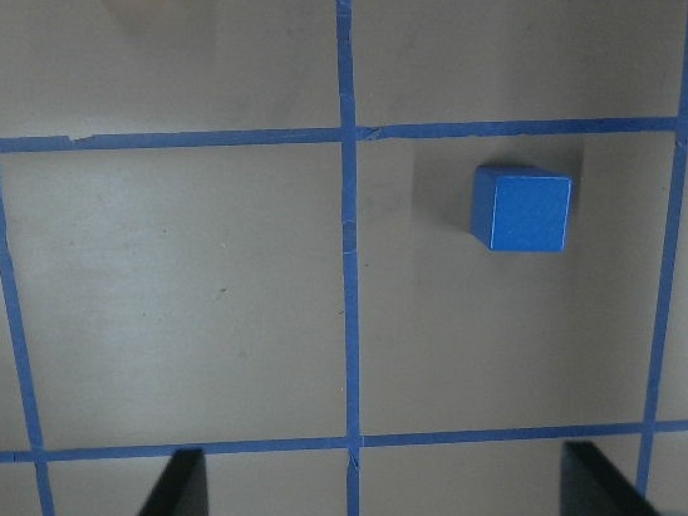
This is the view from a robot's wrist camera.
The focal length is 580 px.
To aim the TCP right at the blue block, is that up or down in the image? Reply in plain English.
It has to go up to point at the blue block.

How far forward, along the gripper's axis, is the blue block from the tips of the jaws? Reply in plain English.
21.7 centimeters more.

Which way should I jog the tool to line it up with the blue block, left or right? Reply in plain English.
The blue block? right.

